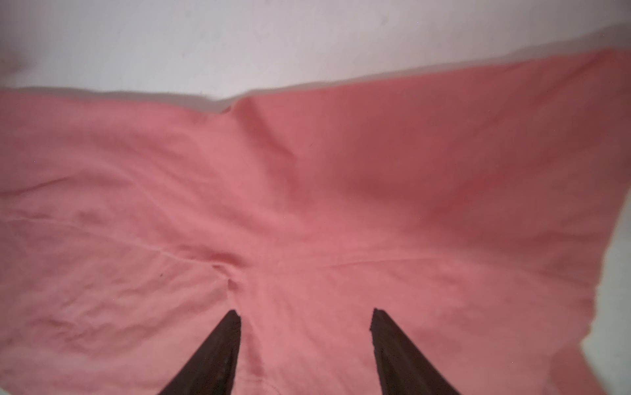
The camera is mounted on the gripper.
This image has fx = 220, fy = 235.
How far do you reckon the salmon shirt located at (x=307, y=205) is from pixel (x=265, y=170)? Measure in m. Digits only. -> 0.044
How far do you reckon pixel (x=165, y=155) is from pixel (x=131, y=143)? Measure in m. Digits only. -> 0.044
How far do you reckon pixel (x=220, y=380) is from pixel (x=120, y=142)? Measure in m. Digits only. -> 0.241
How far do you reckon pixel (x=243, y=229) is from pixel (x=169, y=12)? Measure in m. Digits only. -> 0.199
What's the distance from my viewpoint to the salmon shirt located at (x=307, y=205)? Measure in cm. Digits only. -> 17.2
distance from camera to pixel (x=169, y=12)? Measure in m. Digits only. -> 0.203
